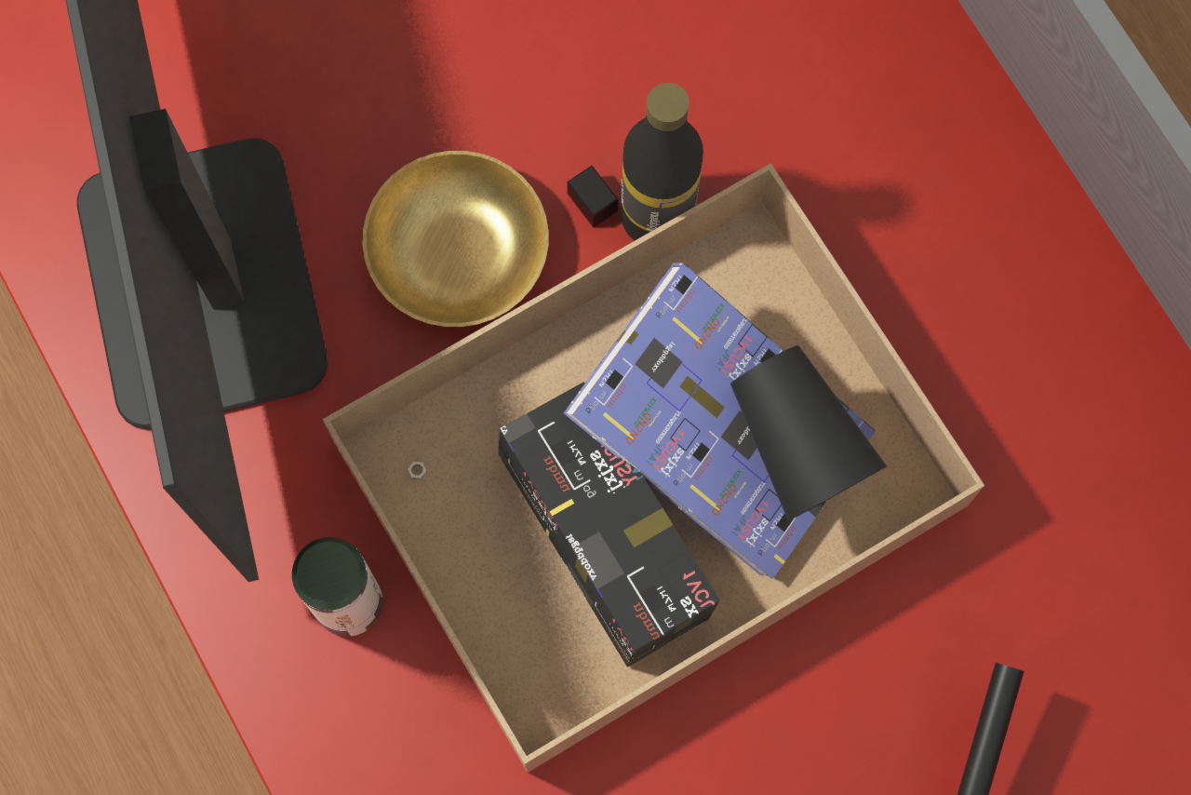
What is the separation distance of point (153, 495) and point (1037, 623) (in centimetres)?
69.5

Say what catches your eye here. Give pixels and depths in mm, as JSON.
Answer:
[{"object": "monitor", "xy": [167, 264], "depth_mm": 1457}, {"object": "cup", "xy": [802, 432], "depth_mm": 1530}]

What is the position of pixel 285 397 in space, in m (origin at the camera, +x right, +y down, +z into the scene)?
(-0.246, 0.000, 1.667)

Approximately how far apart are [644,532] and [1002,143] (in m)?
0.457

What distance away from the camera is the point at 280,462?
1.657 m

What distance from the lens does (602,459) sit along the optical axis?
1583 mm

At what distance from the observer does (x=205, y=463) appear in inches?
55.35

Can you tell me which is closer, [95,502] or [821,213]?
[821,213]

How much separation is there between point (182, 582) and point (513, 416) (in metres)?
0.287

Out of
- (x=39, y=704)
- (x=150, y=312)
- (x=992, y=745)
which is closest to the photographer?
(x=150, y=312)

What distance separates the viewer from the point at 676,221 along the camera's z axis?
1630 mm

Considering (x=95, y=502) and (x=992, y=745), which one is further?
(x=95, y=502)

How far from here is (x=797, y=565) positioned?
1.634 m

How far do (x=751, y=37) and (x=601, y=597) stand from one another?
50.4cm

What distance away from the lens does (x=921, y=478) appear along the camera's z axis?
165.2cm

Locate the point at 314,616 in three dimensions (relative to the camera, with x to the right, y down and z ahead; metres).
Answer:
(-0.217, 0.169, 1.626)

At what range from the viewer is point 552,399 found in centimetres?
159.4

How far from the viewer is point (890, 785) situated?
159.4cm
